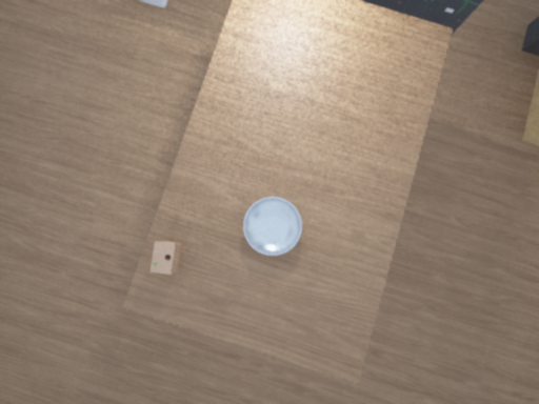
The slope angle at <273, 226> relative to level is 0 deg.
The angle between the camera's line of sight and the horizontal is 84 deg.
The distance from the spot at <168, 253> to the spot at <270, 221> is 30 cm.
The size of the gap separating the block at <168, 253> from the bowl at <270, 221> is 19 cm.
